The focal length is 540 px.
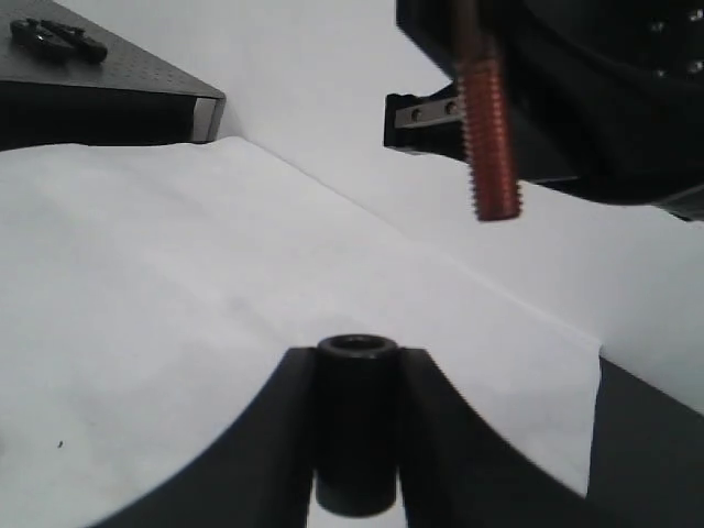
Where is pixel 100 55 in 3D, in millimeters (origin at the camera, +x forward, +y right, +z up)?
(757, -348, 256)

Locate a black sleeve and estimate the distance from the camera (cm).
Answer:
(356, 422), 10.5 cm

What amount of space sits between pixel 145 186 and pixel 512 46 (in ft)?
1.792

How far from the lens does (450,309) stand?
23.40 inches

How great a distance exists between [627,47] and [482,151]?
0.052m

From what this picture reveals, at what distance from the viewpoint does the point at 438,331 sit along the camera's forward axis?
0.538 metres

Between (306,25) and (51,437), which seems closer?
(51,437)

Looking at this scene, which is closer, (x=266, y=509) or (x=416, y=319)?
(x=266, y=509)

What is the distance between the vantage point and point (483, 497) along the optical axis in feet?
0.215

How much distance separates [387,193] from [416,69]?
0.165 m

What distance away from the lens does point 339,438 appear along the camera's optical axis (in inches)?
4.16

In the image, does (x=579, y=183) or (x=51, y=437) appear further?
(x=51, y=437)

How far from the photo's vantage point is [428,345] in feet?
1.662

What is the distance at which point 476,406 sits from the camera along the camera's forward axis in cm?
44.9

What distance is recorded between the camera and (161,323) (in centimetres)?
39.2

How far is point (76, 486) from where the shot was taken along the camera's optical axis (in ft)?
0.865

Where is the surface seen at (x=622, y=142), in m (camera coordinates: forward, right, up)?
(0.120, 0.059, 0.022)

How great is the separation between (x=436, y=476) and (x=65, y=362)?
0.316 metres
